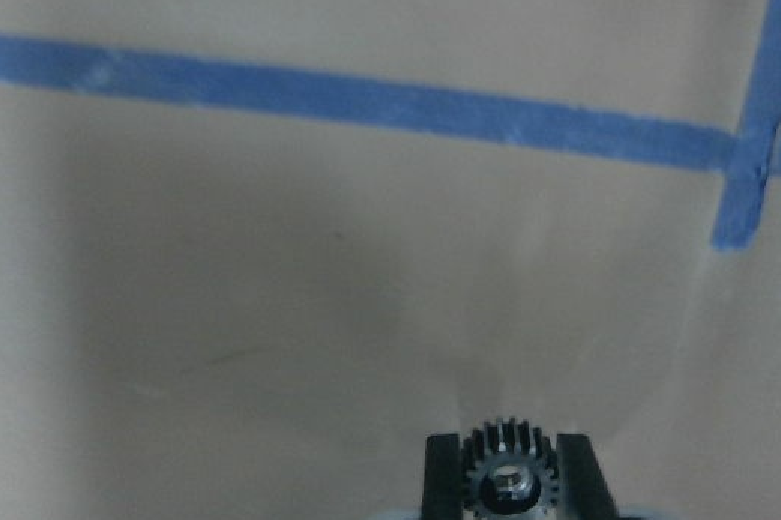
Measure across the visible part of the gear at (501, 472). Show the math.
True size ≈ 1.9 cm
Edges: (464, 474), (557, 470)
Apparent size = √((557 − 464)² + (474 − 470)²) = 93 px
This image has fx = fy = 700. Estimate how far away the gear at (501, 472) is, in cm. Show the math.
Depth = focal length × true size ÷ apparent size = 700 × 1.9 ÷ 93 = 14.3 cm
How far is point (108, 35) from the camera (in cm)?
16.7
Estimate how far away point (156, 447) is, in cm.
19.0
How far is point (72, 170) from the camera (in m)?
0.174
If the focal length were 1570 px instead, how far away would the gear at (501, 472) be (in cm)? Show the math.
Depth = focal length × true size ÷ apparent size = 1570 × 1.9 ÷ 93 = 32.1 cm
